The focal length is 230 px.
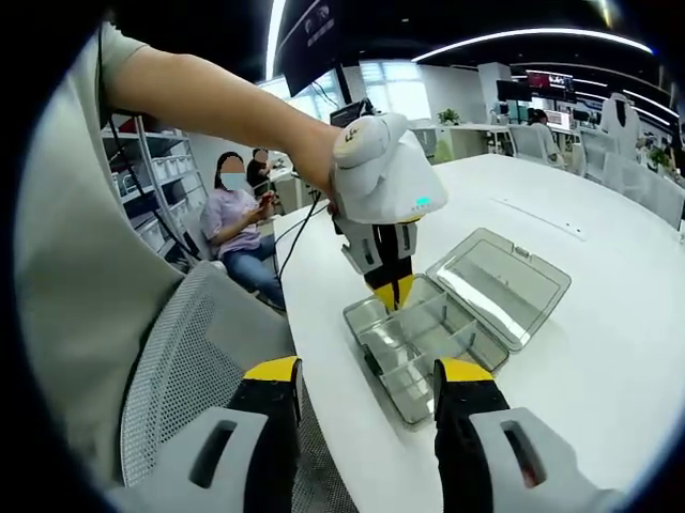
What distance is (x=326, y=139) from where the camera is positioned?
176 millimetres

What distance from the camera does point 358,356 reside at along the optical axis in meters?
0.264

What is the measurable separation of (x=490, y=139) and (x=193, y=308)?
176.41 inches

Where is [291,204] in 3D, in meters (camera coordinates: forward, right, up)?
(2.520, -0.810, 0.659)

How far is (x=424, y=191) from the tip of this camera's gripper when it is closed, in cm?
10.5

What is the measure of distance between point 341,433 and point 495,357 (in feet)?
0.579

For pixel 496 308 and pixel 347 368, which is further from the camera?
pixel 347 368

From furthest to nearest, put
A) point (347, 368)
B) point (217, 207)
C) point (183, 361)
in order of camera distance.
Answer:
1. point (217, 207)
2. point (347, 368)
3. point (183, 361)

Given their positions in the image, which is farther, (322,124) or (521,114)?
(521,114)

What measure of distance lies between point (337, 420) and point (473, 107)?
6154 millimetres

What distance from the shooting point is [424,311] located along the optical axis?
0.250 m

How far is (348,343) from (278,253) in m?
0.353

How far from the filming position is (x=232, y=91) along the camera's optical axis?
5.65 inches

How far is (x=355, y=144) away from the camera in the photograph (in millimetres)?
113

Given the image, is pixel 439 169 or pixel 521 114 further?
pixel 521 114

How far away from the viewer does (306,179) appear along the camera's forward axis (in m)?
0.188

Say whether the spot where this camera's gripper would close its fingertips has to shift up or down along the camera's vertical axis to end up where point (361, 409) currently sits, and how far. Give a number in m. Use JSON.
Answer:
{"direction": "down", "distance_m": 0.105}

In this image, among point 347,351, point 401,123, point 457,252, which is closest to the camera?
point 401,123

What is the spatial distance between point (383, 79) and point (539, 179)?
14.569 ft

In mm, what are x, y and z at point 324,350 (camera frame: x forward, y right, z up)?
(283, -48, -120)

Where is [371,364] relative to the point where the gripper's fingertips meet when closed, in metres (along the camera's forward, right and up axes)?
(0.081, 0.000, -0.049)

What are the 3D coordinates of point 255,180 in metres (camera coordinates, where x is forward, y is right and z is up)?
(2.837, -1.505, 1.153)

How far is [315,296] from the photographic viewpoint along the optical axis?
1.250 ft

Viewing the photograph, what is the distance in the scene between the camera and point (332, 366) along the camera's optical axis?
0.851 feet

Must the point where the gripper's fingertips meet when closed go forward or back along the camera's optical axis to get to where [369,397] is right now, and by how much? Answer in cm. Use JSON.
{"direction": "forward", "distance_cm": 8.7}

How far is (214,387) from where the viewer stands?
16.6 cm

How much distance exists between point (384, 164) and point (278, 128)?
4.76 inches
